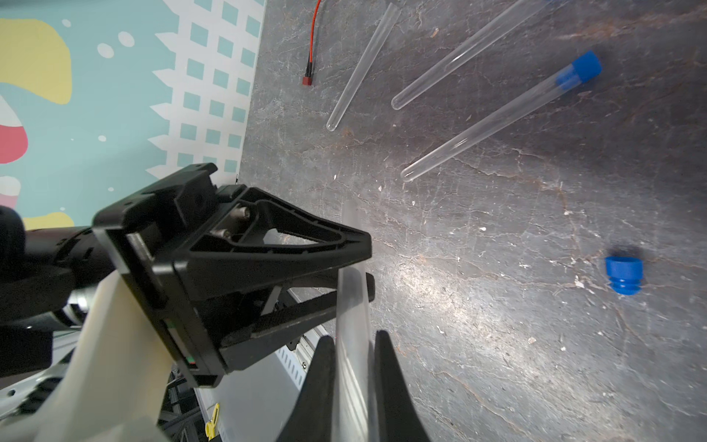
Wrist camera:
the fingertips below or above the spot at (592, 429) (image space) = Above
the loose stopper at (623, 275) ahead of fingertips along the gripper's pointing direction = 6.1 cm
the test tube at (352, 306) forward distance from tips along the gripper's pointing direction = 1.2 cm
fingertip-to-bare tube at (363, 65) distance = 31.7 cm
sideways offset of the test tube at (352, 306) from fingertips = Right by 0.1 cm
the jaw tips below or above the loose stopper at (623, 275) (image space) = Below
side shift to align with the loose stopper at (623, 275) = Right by 17.2 cm
